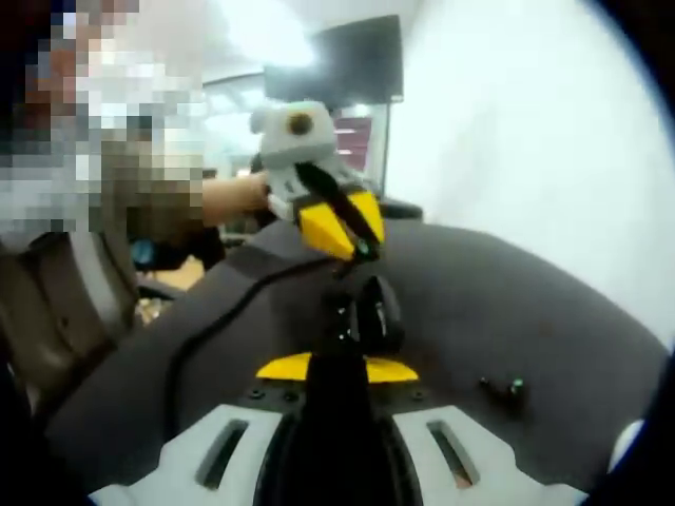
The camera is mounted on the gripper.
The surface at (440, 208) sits 43.0 inches from the camera.
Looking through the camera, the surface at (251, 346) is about 5.2 inches away.
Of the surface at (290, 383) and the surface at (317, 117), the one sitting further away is the surface at (317, 117).
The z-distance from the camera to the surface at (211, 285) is 8.2 inches.
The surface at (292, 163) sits 8.5 inches from the camera.
